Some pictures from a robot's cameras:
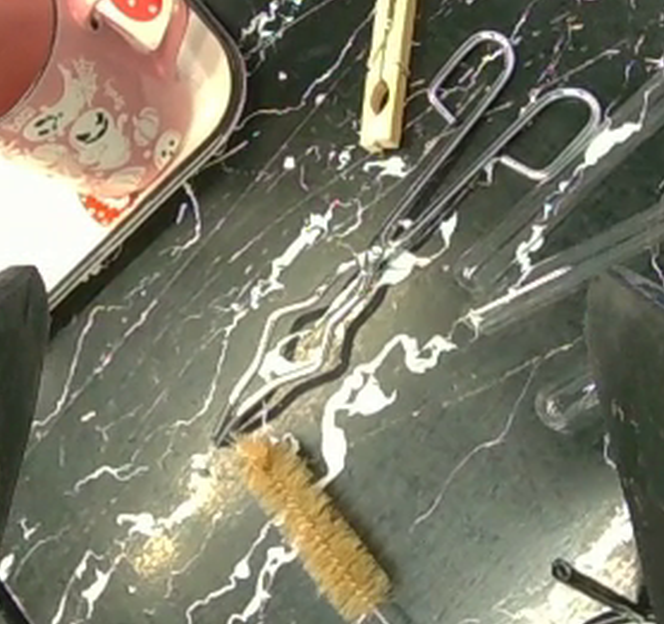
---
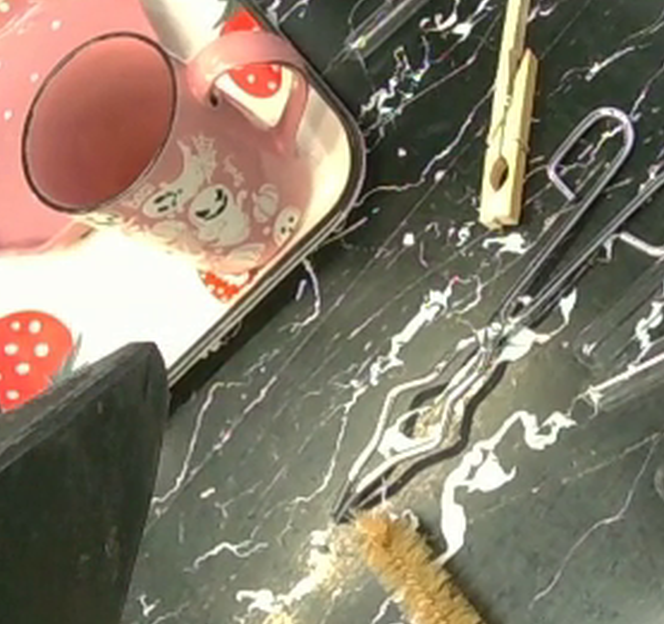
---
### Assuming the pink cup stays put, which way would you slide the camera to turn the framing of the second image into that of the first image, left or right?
Right

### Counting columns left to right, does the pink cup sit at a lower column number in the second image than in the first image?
No

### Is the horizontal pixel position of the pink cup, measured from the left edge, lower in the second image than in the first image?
No

